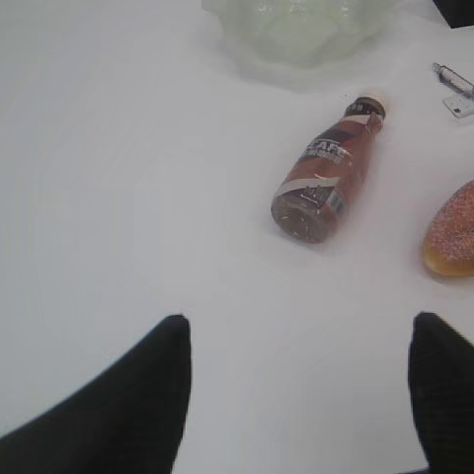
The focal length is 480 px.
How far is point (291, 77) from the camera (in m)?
0.538
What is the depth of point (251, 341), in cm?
36.5
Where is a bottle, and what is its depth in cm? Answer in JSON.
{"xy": [313, 201], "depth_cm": 36.7}
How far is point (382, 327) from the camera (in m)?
0.366
